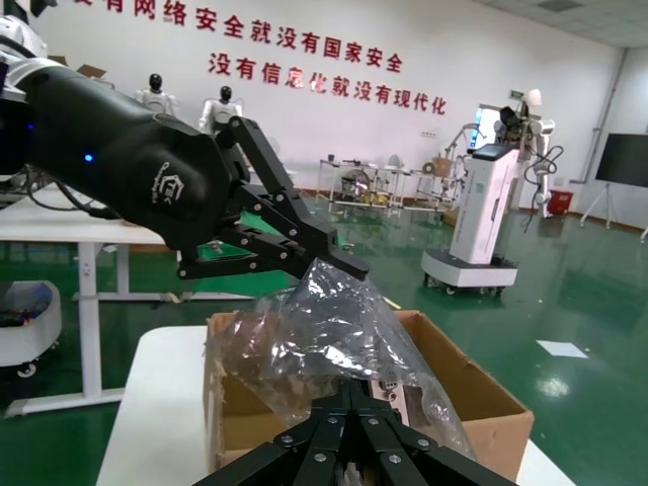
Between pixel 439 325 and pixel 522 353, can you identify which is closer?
pixel 522 353

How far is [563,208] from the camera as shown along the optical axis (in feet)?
24.213

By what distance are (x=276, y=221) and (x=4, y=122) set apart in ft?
0.543

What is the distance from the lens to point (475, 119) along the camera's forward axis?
21.372 ft

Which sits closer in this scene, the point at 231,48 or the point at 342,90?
the point at 231,48

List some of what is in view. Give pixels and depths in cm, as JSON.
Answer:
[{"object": "box", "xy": [487, 406], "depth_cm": 45.3}]

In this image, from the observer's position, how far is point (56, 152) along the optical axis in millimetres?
241

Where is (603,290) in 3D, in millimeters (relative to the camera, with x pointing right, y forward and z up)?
(2784, 3934, -445)

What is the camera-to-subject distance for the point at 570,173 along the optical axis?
23.700 ft

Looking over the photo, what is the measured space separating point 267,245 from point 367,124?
6264 mm

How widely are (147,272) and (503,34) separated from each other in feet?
21.062

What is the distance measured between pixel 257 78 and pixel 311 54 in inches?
34.02

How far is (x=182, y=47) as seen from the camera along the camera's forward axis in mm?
5363

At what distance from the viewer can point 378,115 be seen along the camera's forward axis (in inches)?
243.47

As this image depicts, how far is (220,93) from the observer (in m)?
5.642

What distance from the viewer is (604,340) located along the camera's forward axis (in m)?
2.777

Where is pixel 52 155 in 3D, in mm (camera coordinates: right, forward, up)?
(-169, 242, 56)

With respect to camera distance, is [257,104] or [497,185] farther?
[257,104]
